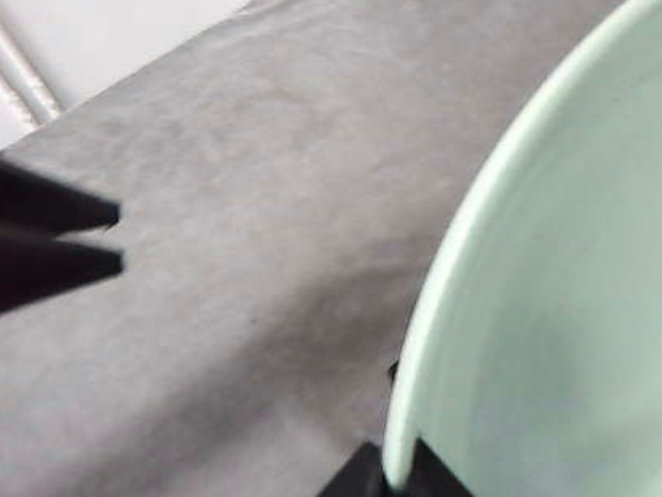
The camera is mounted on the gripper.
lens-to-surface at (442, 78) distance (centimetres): 65.1
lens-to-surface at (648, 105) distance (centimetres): 13.5
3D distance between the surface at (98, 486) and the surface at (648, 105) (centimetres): 46.2
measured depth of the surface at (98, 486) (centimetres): 49.8
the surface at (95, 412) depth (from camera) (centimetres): 53.3
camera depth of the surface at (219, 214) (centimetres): 61.9
